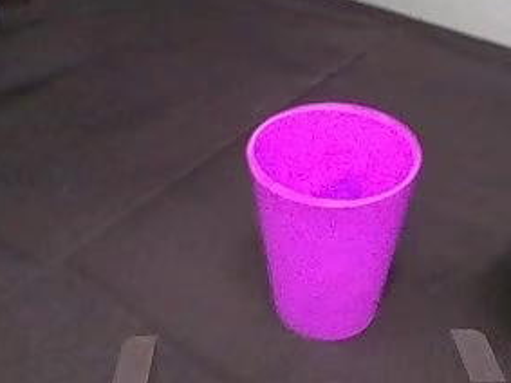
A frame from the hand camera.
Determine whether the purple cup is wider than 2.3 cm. yes
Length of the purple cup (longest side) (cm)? 9.4 cm
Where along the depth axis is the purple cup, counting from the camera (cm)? 30.3 cm
